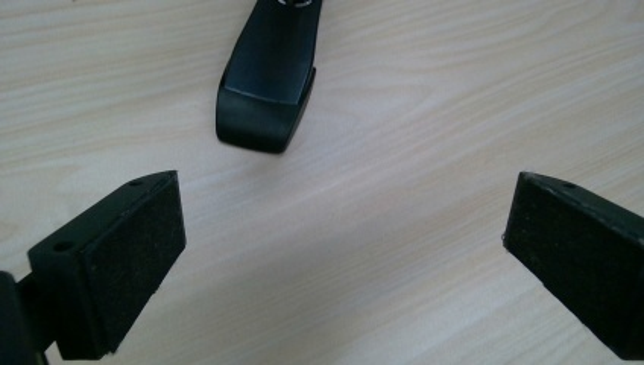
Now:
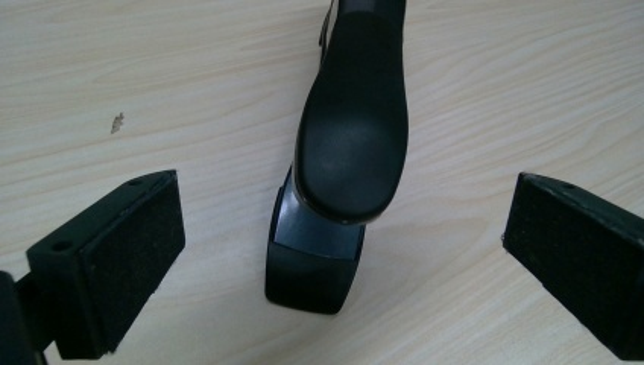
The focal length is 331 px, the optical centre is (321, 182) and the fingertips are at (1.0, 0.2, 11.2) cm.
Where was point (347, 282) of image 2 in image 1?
[290, 124]
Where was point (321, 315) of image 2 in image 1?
[266, 154]
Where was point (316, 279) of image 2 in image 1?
[262, 120]
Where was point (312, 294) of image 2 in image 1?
[258, 134]
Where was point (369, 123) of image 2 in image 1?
out of view
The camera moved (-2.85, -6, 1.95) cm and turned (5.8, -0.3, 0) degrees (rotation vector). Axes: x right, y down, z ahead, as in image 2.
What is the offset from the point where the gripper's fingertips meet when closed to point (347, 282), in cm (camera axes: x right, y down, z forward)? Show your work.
Same point in image 1: (290, 124)
Lens distortion: small
With the camera's turn undone = (290, 124) rotated by (-5.8, 0.3, 0) degrees = (292, 158)
Disparity in y = 158 - 282 = -124 px
Pixels from centre = 158 - 182 = -24 px
Depth = (focal length * move down - pixels from centre * move ahead) / disparity = (331 * (-6) - (-24) * 1.95) / (-124) = (-1986 - (-46.8)) / (-124) = -1939.2 / (-124) = 15.6 cm
Right of the camera = (x - centre x) * depth / focal length = (347 - 321) * 15.6 / 331 = 1.2 cm
Down from the camera = (y - centre y) * depth / focal length = (282 - 182) * 15.6 / 331 = 4.7 cm
Offset = (right, down, depth) - fingertips = (1.2, 4.7, 15.6) - (1.0, 0.2, 11.2) = (0.2, 4.5, 4.4) cm
Would the fingertips close on that exact spot? no
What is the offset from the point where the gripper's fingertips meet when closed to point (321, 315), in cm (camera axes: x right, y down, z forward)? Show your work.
Same point in image 1: (266, 154)
Lens distortion: small
With the camera's turn undone = (266, 154) rotated by (-5.8, 0.3, 0) degrees = (268, 188)
Disparity in y = 188 - 315 = -127 px
Pixels from centre = 188 - 182 = 6 px
Depth = (focal length * move down - pixels from centre * move ahead) / disparity = (331 * (-6) - 6 * 1.95) / (-127) = (-1986 - 11.7) / (-127) = -1997.7 / (-127) = 15.7 cm
Right of the camera = (x - centre x) * depth / focal length = (321 - 321) * 15.7 / 331 = 0.0 cm
Down from the camera = (y - centre y) * depth / focal length = (315 - 182) * 15.7 / 331 = 6.3 cm
Offset = (right, down, depth) - fingertips = (0.0, 6.3, 15.7) - (1.0, 0.2, 11.2) = (-1.0, 6.1, 4.5) cm
Would the fingertips close on that exact spot? no
